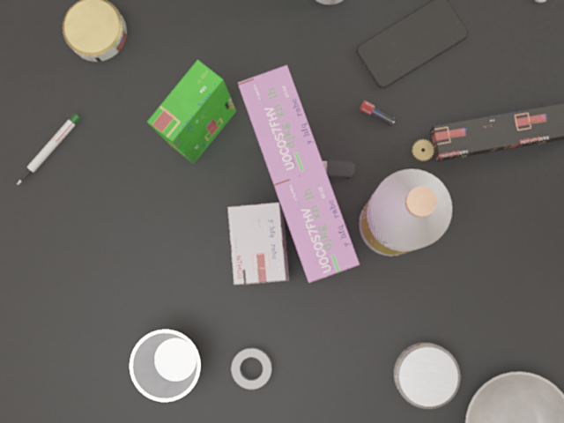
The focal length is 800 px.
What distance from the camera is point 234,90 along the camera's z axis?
114.0 centimetres

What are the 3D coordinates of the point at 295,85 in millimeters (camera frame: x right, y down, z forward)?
(19, -180, 1138)

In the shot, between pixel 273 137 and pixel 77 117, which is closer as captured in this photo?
pixel 273 137

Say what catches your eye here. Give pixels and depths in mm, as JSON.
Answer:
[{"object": "can", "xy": [94, 29], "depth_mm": 1119}, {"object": "box", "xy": [194, 112], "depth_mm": 960}]

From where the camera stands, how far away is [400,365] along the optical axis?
106.4 centimetres

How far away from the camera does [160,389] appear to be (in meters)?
1.05

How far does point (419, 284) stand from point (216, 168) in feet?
1.07

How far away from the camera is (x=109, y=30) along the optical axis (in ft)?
3.67

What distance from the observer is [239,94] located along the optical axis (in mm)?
1139

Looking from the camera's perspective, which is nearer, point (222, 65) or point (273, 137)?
point (273, 137)

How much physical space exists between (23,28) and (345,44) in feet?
1.54

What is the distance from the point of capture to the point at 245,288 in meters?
1.11

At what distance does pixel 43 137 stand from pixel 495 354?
704 millimetres

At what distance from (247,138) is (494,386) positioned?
1.568 feet

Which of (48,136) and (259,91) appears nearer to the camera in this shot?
(259,91)

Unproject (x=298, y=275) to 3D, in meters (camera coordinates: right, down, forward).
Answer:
(0.023, 0.089, 1.113)

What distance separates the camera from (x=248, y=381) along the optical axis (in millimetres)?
1084

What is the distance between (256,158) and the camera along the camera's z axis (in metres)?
1.13
